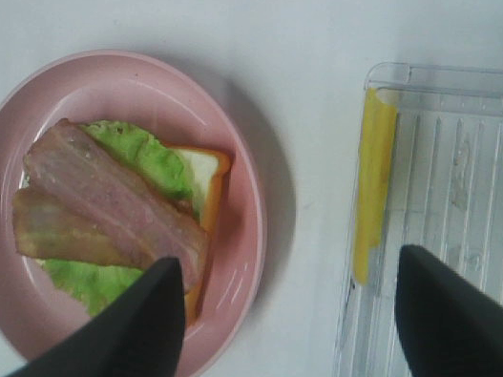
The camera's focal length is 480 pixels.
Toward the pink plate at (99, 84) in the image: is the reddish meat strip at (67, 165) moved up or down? up
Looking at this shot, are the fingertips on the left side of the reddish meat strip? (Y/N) N
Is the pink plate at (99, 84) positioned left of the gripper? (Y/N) Y
